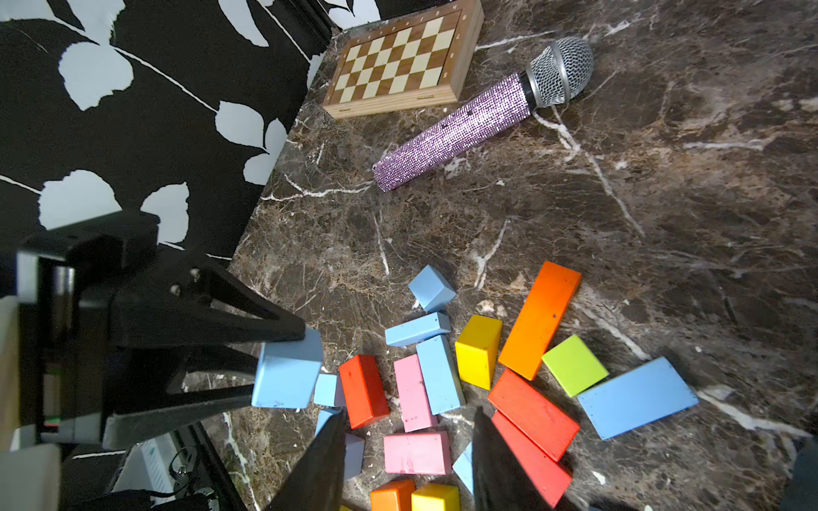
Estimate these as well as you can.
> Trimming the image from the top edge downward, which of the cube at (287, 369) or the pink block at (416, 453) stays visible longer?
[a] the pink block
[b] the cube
a
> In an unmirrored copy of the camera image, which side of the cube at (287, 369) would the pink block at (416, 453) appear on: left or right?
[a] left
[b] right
b
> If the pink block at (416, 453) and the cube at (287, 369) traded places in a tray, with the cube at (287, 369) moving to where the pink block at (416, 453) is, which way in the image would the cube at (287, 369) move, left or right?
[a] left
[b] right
b
